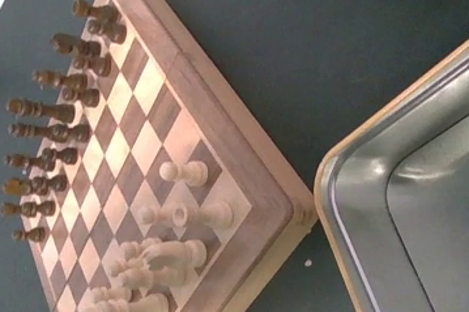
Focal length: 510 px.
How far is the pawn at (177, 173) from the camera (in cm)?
29.8
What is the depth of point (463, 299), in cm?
21.4
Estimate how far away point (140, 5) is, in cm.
37.2
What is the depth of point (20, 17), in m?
0.644
